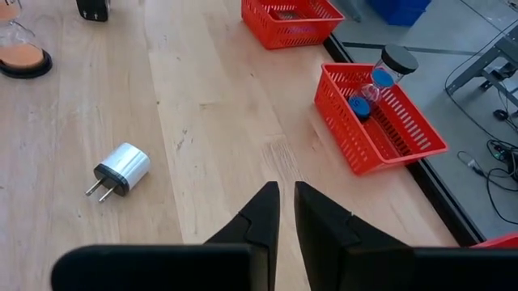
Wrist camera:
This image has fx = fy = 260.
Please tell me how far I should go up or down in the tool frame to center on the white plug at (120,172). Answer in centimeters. 3.8 cm down
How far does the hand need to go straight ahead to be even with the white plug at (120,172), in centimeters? 9.5 cm
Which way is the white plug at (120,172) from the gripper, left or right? left
